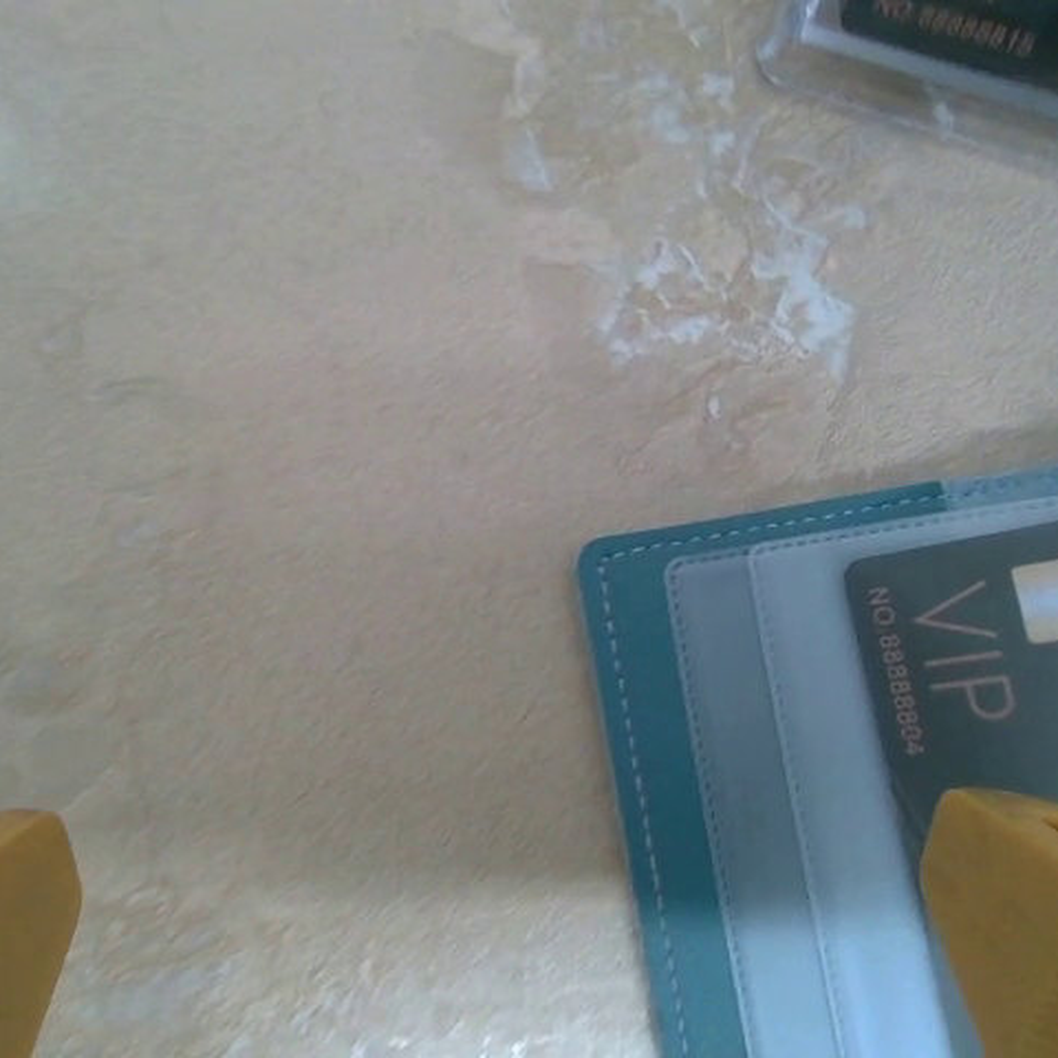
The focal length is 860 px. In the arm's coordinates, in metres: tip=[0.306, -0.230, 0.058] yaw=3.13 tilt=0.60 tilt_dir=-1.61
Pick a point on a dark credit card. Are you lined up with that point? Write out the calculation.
Dark credit card: at (1028, 655)
Spot straight below the gripper: (485, 779)
Gap right in the image: about 0.079 m
Gap up in the image: about 0.019 m
Image right, in the arm's axes = (cos(yaw), sin(yaw)) = (cos(3.13), sin(3.13)) = (-1.000, 0.012)
Image up, in the arm's axes = (-sin(yaw), cos(yaw)) = (-0.012, -1.000)
Move = gap right * image right + gap up * image up = 0.079 * (-1.000, 0.012) + 0.019 * (-0.012, -1.000) = (-0.079, -0.018) m
New position = tip + move = (0.306, -0.230) + (-0.079, -0.018) = (0.227, -0.248) m
Length of the move = sqrt((-0.079)^2 + (-0.018)^2) = 0.081 m
Lined up (within 0.02 m)? 0.081 >= 0.02, so no
